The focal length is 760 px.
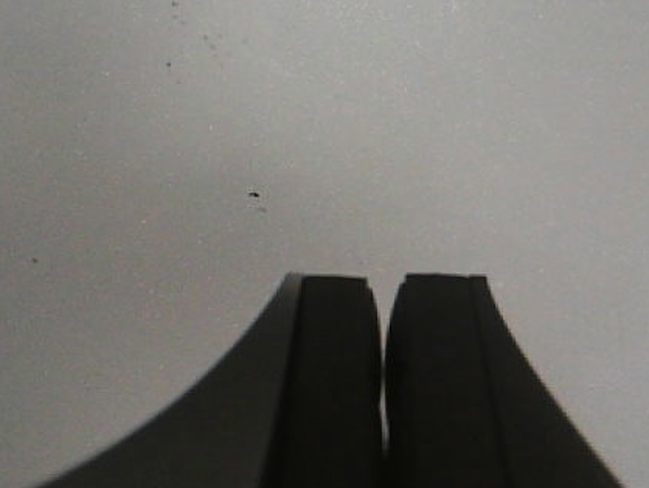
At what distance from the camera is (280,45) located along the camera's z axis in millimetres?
246

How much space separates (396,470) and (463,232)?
0.524 ft

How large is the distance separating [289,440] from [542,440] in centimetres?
2.6

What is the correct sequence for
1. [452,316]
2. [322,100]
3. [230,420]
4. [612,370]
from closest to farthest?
[230,420]
[452,316]
[612,370]
[322,100]

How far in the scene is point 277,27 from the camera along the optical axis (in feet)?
0.810

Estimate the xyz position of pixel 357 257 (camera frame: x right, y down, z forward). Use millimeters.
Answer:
(10, 4, 238)

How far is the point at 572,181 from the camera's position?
0.227 metres

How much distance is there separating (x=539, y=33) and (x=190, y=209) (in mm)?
125

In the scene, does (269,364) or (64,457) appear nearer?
(269,364)

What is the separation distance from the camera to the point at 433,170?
0.235 metres

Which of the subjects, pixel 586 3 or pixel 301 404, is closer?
pixel 301 404

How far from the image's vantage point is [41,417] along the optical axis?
254 millimetres

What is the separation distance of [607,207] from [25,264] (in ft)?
0.607

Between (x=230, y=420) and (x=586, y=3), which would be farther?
(x=586, y=3)

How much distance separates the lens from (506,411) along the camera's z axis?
83 millimetres

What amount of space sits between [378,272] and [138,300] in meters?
0.076

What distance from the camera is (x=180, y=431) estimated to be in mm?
80

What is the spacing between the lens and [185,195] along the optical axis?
249 millimetres

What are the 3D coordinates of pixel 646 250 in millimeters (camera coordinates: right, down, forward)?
(96, 2, 222)

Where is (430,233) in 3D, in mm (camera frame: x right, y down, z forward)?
(33, -3, 234)

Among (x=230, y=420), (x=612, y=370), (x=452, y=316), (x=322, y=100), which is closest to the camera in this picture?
(x=230, y=420)

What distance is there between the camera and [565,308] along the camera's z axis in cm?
22.6

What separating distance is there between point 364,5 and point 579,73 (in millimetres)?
73
